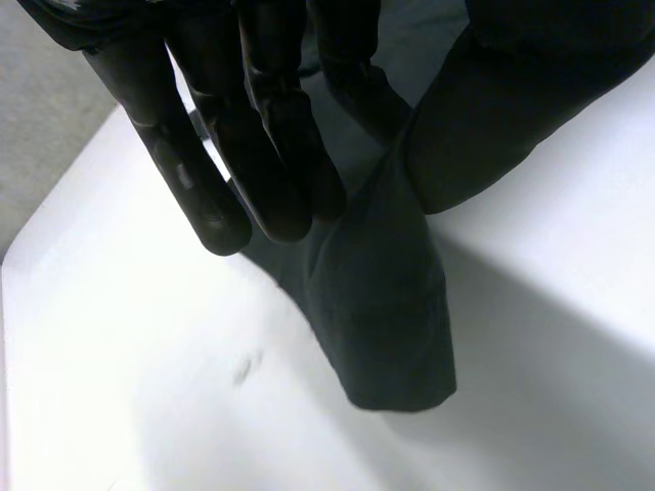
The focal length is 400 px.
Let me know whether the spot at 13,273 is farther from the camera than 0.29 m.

Yes

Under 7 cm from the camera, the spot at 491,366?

No

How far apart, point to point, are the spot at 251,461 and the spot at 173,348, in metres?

Looks like 0.114 m.

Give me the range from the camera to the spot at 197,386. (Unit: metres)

I'd estimate 0.273 m.

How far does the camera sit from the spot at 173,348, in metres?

Estimated at 0.302 m.

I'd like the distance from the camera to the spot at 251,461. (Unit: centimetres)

It's 22.7 cm away.

